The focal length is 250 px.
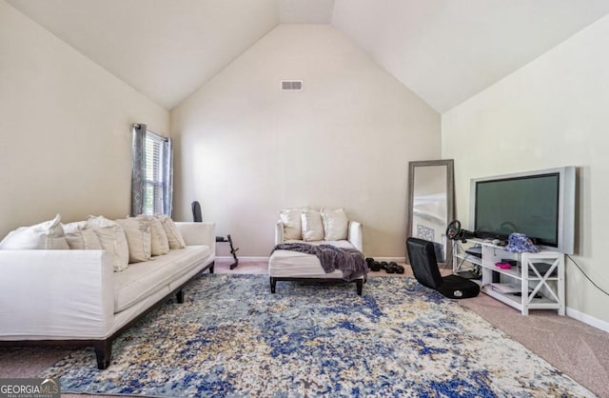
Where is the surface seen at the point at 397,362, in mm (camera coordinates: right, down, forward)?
(621, 1093, 1700)

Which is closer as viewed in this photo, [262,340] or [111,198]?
[262,340]

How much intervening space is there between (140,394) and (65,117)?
8.80 ft

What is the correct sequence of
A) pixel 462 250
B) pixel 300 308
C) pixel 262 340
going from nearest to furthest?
pixel 262 340 < pixel 300 308 < pixel 462 250

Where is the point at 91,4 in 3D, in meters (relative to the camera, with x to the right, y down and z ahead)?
(-1.99, -1.82, 2.38)

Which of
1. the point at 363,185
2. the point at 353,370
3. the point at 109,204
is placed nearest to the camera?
the point at 353,370

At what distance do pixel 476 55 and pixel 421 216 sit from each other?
238 cm

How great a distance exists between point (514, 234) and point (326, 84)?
3575mm

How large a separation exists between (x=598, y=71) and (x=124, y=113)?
5.08 m

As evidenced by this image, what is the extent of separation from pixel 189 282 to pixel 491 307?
3281mm

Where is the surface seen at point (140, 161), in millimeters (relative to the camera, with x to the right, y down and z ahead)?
(-2323, -532, 3594)

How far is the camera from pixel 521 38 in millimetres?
2598

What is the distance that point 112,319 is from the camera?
5.57 feet

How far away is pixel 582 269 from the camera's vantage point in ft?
7.48

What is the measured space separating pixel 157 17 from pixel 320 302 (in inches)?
146

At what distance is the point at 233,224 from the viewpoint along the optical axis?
180 inches

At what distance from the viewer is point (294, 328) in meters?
2.14

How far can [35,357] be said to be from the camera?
1.72 m

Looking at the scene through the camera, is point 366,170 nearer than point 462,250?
No

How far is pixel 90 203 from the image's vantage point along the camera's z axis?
288cm

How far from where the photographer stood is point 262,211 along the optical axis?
14.9 ft

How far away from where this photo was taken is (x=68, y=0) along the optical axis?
224 centimetres

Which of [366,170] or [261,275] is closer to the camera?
[261,275]
